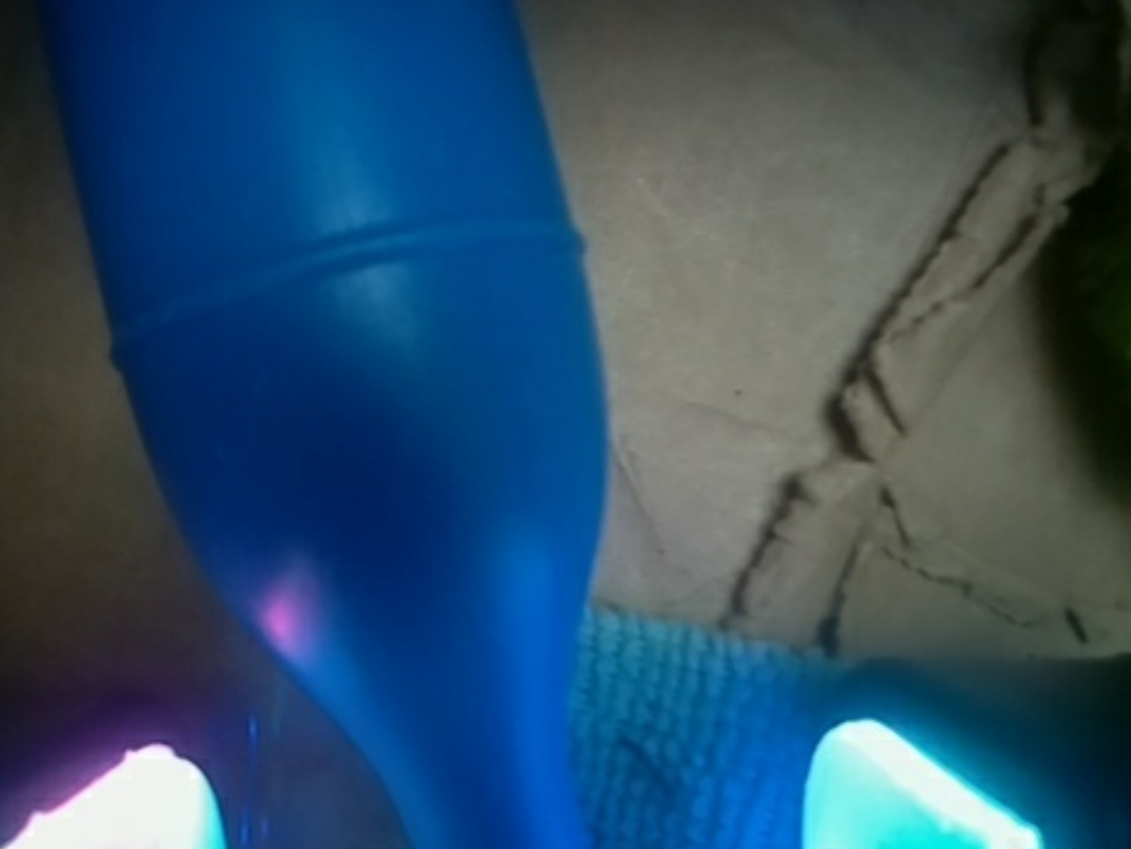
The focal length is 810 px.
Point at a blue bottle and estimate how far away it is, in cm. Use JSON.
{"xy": [329, 215], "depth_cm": 4.7}
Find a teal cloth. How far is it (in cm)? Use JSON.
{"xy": [696, 721], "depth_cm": 6.9}
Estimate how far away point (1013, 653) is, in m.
0.078
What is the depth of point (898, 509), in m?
0.077
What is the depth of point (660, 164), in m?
0.074
